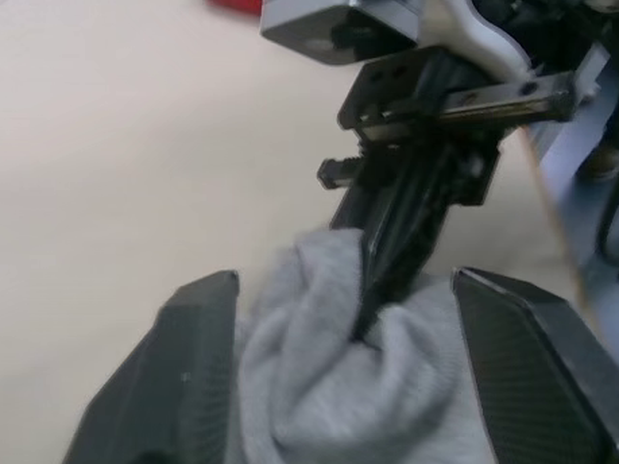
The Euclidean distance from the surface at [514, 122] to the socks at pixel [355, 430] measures 10 cm.
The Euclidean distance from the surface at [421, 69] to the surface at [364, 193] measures 5 cm.
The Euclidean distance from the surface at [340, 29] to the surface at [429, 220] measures 7 cm.
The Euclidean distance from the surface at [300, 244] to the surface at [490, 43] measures 9 cm.
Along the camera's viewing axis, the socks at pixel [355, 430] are 13 cm out.
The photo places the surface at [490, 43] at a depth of 17 cm.
